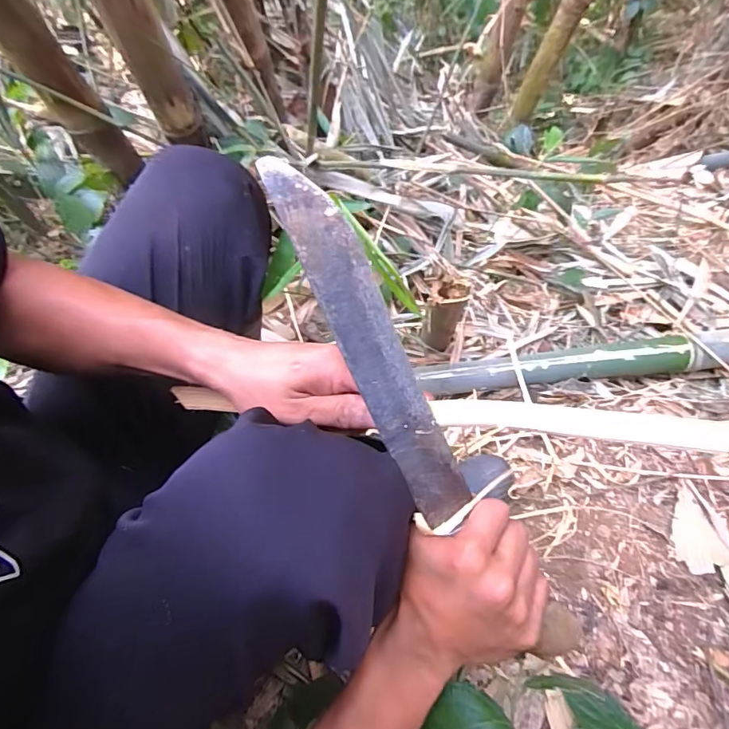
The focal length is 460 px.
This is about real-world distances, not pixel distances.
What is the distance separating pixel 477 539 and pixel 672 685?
44.4 cm

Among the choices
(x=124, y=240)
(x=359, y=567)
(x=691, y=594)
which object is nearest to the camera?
(x=359, y=567)

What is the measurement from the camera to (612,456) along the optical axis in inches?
27.18

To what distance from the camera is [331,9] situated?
4.425 feet

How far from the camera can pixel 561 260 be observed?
1.024 metres

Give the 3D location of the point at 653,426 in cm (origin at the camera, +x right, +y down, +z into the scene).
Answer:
(14.9, 3.2, 22.6)

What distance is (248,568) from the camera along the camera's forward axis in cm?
21.6

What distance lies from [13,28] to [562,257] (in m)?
0.956

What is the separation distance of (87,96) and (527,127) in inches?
54.39

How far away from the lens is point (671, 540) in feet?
1.938

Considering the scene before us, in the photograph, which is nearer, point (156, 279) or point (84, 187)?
point (156, 279)

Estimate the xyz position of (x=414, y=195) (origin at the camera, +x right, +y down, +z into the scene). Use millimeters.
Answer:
(96, -312, 890)

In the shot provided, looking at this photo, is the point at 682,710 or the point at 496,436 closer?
the point at 682,710

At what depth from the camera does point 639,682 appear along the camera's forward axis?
0.489 m

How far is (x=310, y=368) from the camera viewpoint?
0.297 m

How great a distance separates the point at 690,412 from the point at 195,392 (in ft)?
2.493

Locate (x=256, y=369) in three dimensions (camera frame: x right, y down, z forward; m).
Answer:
(-0.069, 0.004, 0.308)

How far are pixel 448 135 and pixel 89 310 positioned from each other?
113.9cm

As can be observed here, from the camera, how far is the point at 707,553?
0.570m

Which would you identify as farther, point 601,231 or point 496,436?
point 601,231

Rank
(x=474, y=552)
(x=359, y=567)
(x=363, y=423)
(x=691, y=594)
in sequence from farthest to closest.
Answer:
1. (x=691, y=594)
2. (x=363, y=423)
3. (x=474, y=552)
4. (x=359, y=567)

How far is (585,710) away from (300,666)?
13.50 inches

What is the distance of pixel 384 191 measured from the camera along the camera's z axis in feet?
2.959
